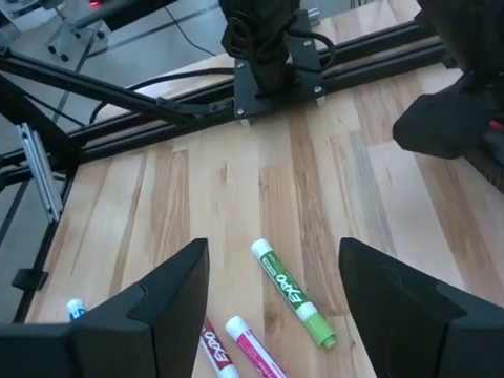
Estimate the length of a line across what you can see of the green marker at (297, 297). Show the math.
True size: about 11.9 cm
Endpoints: (257, 240), (331, 346)
Apparent size = sqrt((331 - 257)^2 + (346 - 240)^2) = 129 px
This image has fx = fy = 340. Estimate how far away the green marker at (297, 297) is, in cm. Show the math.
Distance = focal length * true size / apparent size = 340 * 11.9 / 129 = 31.4 cm
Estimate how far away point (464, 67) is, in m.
0.249
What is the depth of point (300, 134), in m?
0.437
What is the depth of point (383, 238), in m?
0.326
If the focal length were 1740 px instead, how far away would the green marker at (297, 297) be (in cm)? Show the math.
Distance = focal length * true size / apparent size = 1740 * 11.9 / 129 = 160.5 cm
